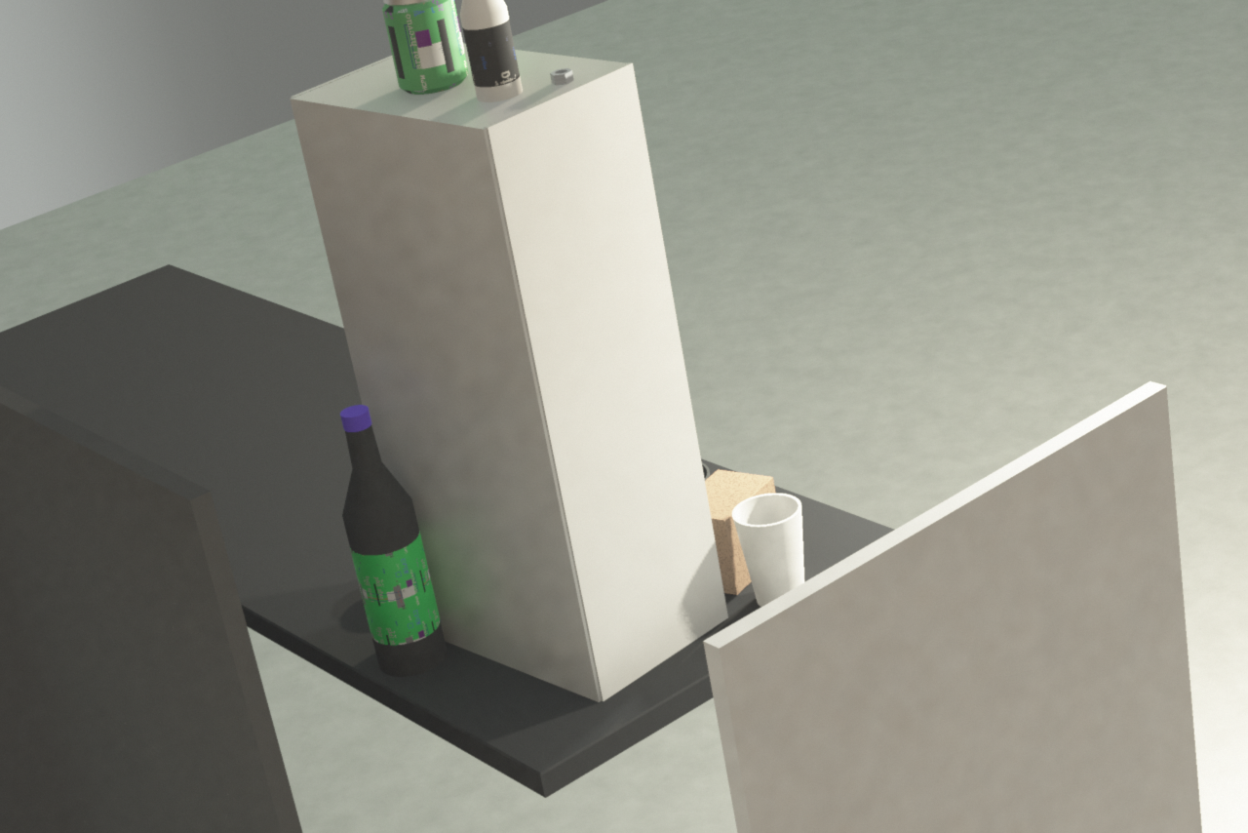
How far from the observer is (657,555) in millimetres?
2437

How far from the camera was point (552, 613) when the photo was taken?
7.926 feet

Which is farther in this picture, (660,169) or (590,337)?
(660,169)

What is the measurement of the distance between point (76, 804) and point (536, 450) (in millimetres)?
700

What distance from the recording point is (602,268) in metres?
2.303

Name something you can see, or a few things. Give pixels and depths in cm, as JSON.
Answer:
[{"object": "cup", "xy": [771, 543], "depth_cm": 248.8}, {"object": "nut", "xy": [562, 76], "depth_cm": 225.0}]

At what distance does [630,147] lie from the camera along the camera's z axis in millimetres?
2299

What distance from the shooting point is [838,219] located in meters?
5.775

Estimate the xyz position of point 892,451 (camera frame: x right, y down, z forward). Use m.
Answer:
(0.523, 0.067, 4.572)

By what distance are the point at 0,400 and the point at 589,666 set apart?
643 mm

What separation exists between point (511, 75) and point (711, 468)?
0.776 m

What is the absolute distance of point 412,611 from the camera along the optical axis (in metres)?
2.508

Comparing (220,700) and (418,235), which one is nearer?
(220,700)

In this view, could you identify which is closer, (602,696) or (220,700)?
(220,700)

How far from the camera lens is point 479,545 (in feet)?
8.081

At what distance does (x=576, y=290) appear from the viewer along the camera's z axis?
228.4 centimetres

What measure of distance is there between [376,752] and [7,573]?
150.4 centimetres

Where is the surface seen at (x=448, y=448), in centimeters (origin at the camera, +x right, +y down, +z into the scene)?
(-18.2, 3.3, 242.9)
